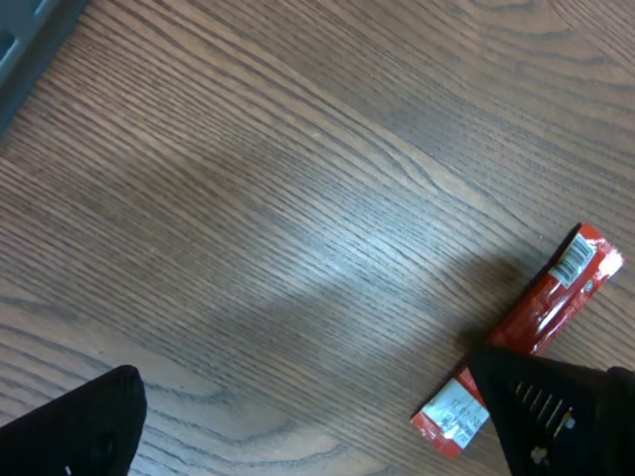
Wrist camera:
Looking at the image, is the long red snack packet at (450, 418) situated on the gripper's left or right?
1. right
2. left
1

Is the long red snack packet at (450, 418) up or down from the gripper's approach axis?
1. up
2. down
2

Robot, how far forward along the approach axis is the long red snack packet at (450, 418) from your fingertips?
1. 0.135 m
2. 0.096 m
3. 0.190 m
2

